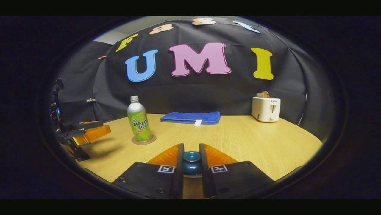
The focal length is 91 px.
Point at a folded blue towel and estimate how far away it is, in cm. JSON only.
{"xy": [190, 117], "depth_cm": 53.4}
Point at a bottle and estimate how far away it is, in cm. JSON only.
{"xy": [139, 122], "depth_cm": 24.9}
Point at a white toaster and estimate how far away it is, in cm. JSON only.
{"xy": [265, 104], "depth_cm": 33.0}
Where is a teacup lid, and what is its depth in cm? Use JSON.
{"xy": [192, 164], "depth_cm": 9.7}
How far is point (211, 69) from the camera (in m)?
0.468
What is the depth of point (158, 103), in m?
0.641
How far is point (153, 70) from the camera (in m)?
0.508
